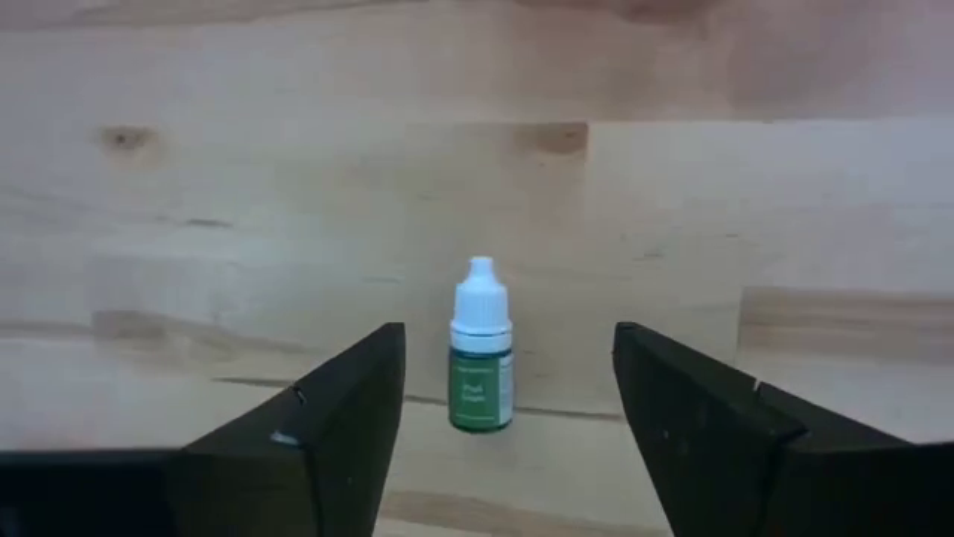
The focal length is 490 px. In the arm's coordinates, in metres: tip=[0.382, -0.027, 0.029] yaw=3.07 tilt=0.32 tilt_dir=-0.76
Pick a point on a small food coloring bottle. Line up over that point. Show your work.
Small food coloring bottle: pixel (483, 366)
Spot straight below the gripper: (540, 309)
Error right in the picture ≈ -0.013 m
Error up in the picture ≈ -0.012 m
Picture right, in the arm's axes = (cos(yaw), sin(yaw)) = (cos(3.07), sin(3.07)) = (-0.997, 0.072)
Picture up, in the arm's axes = (-sin(yaw), cos(yaw)) = (-0.072, -0.997)
Move = error right × picture right + error up × picture up = -0.013 × (-0.997, 0.072) + (-0.012) × (-0.072, -0.997) = (0.014, 0.011) m
Target = tip + move = (0.382, -0.027) + (0.014, 0.011) = (0.396, -0.016) m
Distance to move = √(0.014² + 0.011²) = 0.018 m
Lined up before the move (within 0.02 m)? 0.018 < 0.02, so yes
